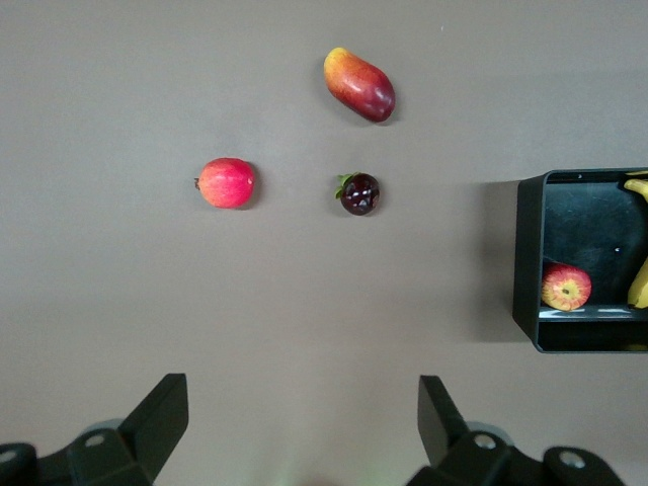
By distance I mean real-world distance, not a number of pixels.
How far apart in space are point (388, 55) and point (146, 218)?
0.458 meters

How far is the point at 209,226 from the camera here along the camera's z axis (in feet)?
2.081

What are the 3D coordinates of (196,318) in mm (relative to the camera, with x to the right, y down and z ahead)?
(-219, 119, 658)

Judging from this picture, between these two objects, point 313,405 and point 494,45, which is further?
point 313,405

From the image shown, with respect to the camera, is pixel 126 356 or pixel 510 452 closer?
pixel 510 452

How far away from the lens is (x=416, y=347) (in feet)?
2.093

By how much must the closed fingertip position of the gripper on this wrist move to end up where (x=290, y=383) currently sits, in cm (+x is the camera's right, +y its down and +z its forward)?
(-5.3, 16.8, 49.8)

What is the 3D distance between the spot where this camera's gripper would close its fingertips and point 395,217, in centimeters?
47.5

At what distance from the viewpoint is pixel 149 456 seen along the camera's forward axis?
0.395 ft

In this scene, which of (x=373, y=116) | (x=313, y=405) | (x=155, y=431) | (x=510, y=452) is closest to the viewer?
(x=510, y=452)

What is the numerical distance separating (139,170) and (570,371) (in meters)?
0.766

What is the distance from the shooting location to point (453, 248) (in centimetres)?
61.2

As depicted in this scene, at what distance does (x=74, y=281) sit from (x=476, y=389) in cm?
69.8

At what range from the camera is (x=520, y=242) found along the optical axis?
0.579 metres

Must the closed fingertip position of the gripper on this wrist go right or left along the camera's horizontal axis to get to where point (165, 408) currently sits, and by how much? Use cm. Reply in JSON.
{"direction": "left", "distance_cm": 4.4}

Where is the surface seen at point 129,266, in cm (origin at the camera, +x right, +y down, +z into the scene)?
(-33.2, 3.3, 65.3)

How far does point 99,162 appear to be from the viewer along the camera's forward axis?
2.073 ft

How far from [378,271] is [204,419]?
401 millimetres

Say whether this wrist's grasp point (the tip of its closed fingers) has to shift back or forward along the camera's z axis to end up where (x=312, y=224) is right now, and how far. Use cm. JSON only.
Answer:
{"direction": "forward", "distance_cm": 45.8}

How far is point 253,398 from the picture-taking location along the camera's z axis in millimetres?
671

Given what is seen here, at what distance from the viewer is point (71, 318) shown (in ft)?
2.210

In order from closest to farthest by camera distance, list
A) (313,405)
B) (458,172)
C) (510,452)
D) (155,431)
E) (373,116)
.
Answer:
(510,452) < (155,431) < (373,116) < (458,172) < (313,405)

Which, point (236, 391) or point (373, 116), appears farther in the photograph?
point (236, 391)

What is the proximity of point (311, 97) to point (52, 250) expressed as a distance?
50.3 cm

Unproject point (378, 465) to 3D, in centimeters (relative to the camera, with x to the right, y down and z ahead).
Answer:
(8.8, 37.6, 67.3)

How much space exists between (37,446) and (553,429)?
0.908m

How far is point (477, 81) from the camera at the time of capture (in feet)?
1.888
